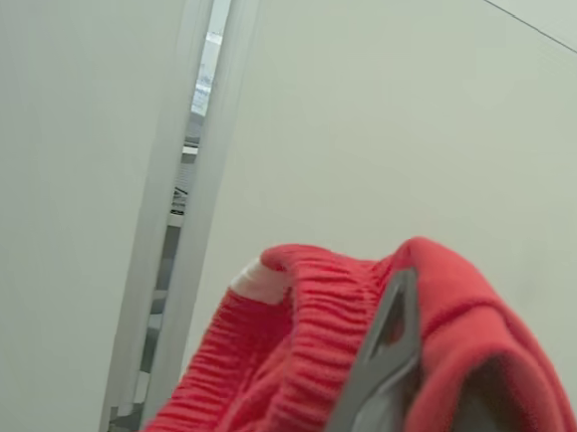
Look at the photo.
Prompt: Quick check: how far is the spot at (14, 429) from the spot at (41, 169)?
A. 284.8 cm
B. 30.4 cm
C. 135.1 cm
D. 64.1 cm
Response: B

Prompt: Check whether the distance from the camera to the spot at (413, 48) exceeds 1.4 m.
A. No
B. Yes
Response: A

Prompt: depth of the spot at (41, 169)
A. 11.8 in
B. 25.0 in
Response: B

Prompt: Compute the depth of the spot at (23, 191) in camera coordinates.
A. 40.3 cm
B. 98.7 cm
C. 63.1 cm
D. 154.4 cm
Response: C

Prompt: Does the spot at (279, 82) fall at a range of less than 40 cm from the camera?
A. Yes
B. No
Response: B

